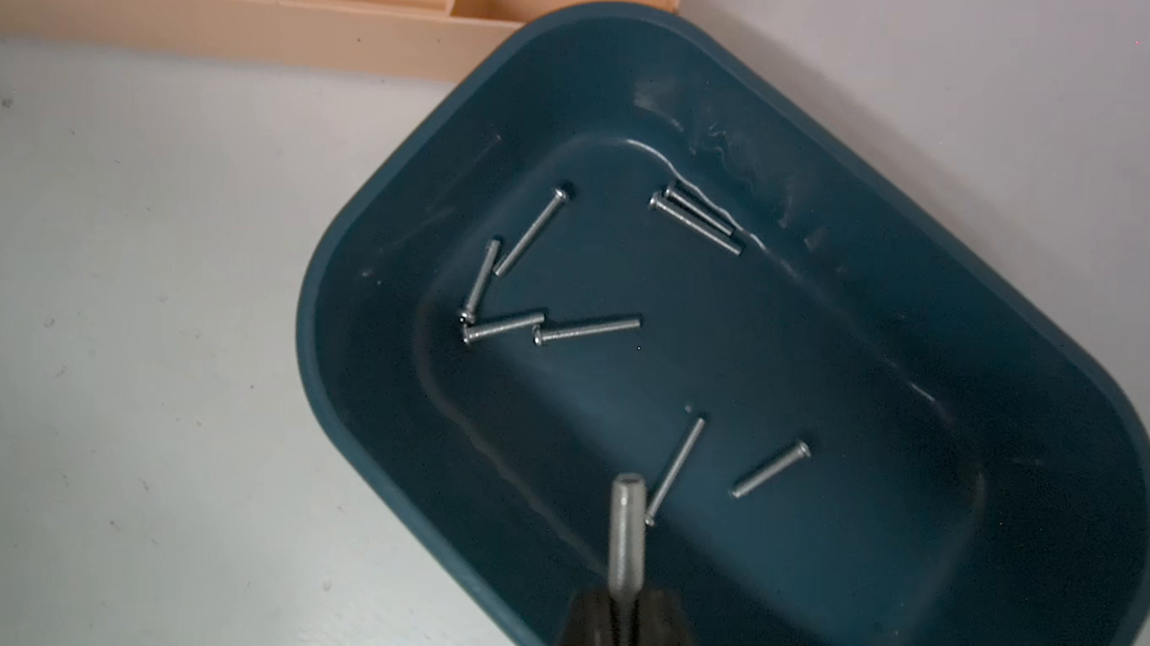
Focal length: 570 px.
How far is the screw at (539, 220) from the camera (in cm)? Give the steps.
Actual size: about 4.5 cm
Edges: (494, 274), (566, 189)
Size in the image = sqrt((566 - 494)^2 + (274 - 189)^2) = 111 px
Distance from the camera = focal length * actual size / size in the image = 570 * 4.5 / 111 = 23.1 cm
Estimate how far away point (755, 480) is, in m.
0.221
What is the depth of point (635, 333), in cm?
23.2
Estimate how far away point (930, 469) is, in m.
0.225
